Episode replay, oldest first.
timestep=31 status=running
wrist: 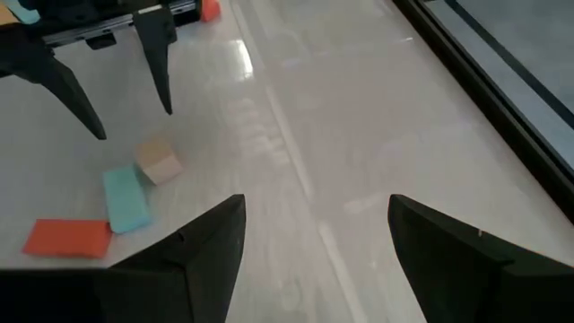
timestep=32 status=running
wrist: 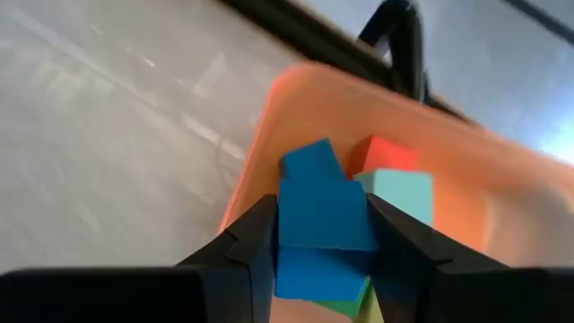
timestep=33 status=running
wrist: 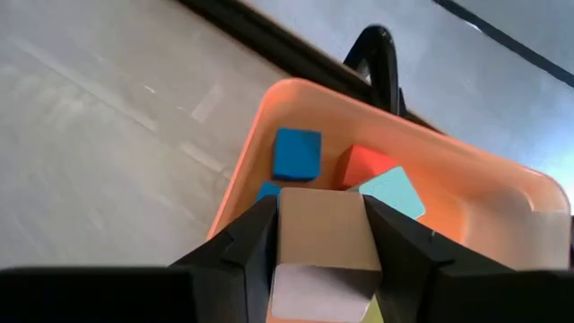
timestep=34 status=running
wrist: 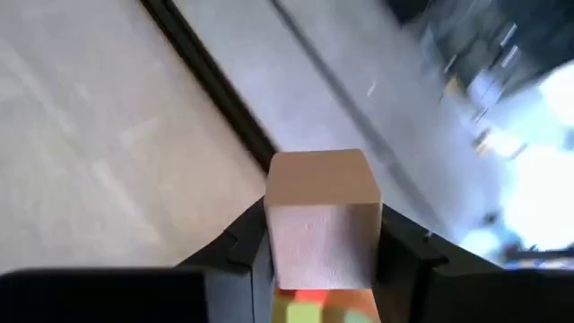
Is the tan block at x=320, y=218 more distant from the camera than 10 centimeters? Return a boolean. False
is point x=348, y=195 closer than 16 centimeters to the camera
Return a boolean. True
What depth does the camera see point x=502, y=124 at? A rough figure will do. Roughly 278 centimeters.
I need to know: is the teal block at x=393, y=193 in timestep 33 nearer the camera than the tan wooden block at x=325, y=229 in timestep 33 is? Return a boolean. False
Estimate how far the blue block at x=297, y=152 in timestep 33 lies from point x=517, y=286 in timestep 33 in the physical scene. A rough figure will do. Close to 16 centimeters.
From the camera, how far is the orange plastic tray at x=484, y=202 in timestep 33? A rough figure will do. It's about 23 centimeters away.
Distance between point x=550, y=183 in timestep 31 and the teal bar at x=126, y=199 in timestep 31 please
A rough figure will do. About 41 centimeters.
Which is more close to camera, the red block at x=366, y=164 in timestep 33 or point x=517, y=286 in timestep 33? Point x=517, y=286 in timestep 33 is the nearer one.
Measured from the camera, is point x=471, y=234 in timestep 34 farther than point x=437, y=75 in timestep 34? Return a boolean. False
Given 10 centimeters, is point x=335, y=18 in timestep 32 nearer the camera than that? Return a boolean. False
